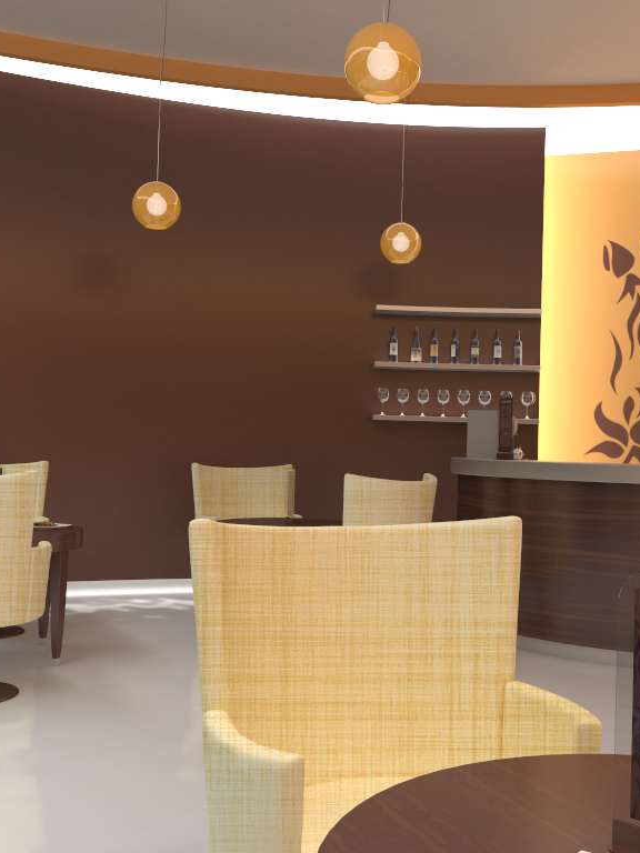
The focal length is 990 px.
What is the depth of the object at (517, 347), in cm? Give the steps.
Edge pixels: (517, 330), (517, 366)
Physical size: about 28.4 cm
Apparent size = 366 - 330 = 36 px
Depth = focal length * physical size / apparent size = 990 * 28.4 / 36 = 781.0 cm
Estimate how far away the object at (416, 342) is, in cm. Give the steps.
Edge pixels: (417, 326), (417, 363)
Physical size: about 29.5 cm
Apparent size = 363 - 326 = 37 px
Depth = focal length * physical size / apparent size = 990 * 29.5 / 37 = 789.3 cm
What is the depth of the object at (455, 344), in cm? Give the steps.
Edge pixels: (455, 328), (454, 364)
Physical size: about 29.1 cm
Apparent size = sqrt((455 - 454)^2 + (364 - 328)^2) = 36 px
Depth = focal length * physical size / apparent size = 990 * 29.1 / 36 = 800.2 cm
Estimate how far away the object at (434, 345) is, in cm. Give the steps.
Edge pixels: (434, 328), (434, 364)
Physical size: about 29.1 cm
Apparent size = 364 - 328 = 36 px
Depth = focal length * physical size / apparent size = 990 * 29.1 / 36 = 800.2 cm
